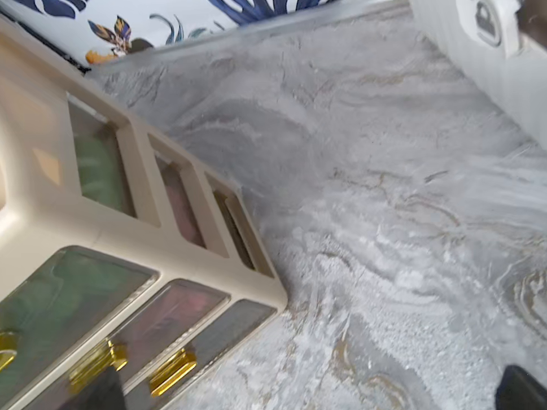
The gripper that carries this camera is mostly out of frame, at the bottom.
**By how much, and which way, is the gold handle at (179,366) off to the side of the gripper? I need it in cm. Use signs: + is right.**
-11.6

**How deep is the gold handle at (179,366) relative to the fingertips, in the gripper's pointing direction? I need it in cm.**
15.4

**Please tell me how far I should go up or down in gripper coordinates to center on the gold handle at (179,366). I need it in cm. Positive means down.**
18.9

